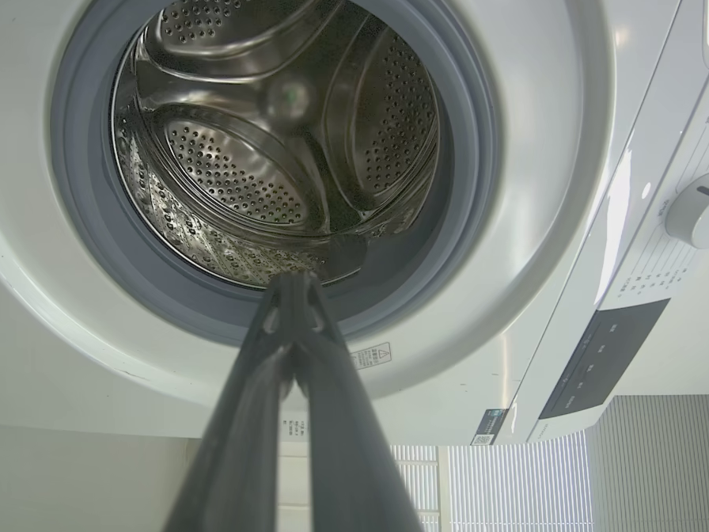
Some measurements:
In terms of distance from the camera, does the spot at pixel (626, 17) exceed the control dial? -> No.
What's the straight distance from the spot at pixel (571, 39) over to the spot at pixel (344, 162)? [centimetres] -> Around 46.9 cm.
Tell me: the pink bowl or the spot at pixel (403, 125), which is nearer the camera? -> No pink bowl in view, so I can't say.
